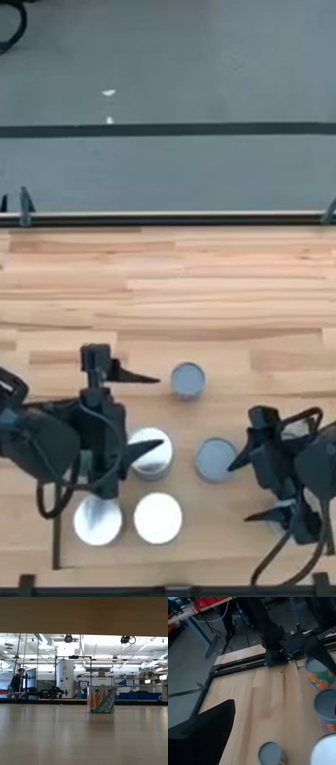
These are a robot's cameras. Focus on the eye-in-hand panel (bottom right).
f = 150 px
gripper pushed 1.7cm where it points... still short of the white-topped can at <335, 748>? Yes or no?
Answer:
Yes
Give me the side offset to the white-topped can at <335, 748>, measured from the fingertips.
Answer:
5.9cm right
